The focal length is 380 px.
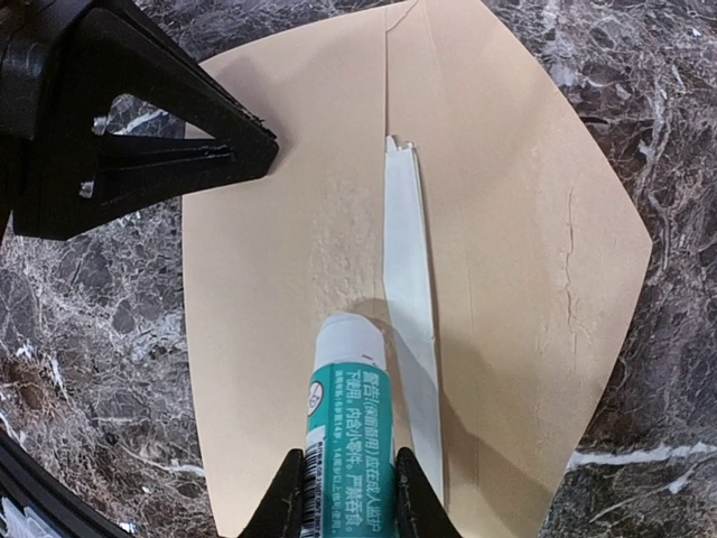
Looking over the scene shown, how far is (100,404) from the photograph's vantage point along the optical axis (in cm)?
16.5

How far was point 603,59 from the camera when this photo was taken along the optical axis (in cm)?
10.7

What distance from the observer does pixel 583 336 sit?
10.5 centimetres

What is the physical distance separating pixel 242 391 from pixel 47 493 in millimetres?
216

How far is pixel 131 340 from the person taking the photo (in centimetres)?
15.9

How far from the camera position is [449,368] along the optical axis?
4.58 inches

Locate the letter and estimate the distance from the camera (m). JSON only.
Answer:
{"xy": [406, 258], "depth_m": 0.122}

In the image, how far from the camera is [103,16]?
0.215 ft

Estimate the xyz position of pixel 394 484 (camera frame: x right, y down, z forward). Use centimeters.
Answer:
(1.1, 4.9, 7.8)

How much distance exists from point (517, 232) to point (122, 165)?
0.430 feet

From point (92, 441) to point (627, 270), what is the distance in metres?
0.26

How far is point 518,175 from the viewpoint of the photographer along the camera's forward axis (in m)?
0.11

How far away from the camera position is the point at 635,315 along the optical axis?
0.10 meters

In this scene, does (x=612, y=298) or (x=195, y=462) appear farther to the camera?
(x=195, y=462)

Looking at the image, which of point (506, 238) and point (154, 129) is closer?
point (506, 238)

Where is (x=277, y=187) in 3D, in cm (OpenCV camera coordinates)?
(-2.6, -3.0, 13.8)

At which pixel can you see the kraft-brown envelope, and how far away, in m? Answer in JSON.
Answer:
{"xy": [263, 291], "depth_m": 0.136}

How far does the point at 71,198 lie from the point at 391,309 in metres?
0.10

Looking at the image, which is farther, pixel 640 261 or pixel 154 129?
pixel 154 129
